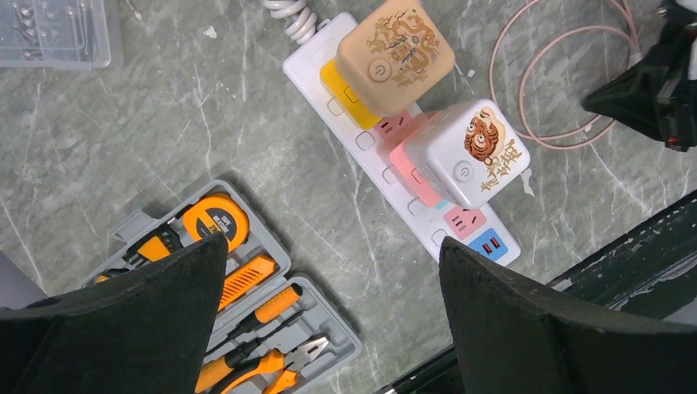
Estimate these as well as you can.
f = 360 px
Would it be incorrect to say the white plug at column 468, row 152 sits farther from the lens than the socket?
Answer: Yes
A stop to keep the socket from being shoved away by the gripper should go on which side of the socket, right or left, in the camera's view?
Answer: Right
If this image were a map with north pointing up, which of the socket or the tan plug at column 394, row 53 would lie further north?
Answer: The tan plug
Would a leftward sideways sweep of the gripper, in the camera's view, be the direction that could clip the white plug at column 468, row 152?
Answer: No
To make more packing room between the gripper and the socket, which direction should the socket be pushed, as seen from the camera, right or left?
Answer: Right
If the picture stays fixed, which way must the frame move to put the white plug at column 468, row 152 in the centre, right or left?
Answer: Right
